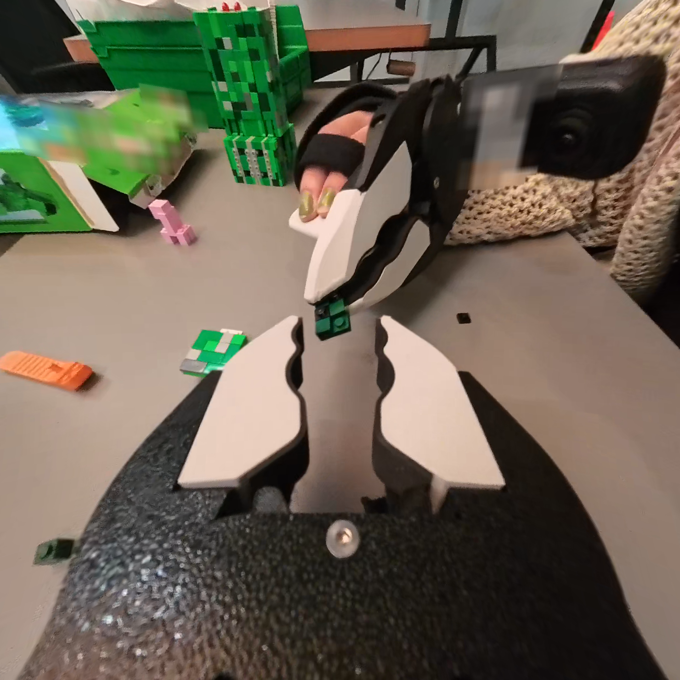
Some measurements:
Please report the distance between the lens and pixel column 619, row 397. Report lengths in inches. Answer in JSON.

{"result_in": 6.9}

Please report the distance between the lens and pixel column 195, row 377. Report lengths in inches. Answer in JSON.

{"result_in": 7.6}

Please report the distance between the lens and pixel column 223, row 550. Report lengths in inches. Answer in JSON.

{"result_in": 1.9}

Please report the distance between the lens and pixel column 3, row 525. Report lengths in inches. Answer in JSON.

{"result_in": 5.6}

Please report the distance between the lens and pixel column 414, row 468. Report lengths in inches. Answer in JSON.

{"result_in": 2.6}

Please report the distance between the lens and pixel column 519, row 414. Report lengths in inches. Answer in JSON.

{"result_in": 6.7}

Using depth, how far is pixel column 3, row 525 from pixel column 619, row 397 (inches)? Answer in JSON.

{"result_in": 13.6}

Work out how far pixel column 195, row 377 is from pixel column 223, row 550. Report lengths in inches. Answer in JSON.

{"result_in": 6.5}

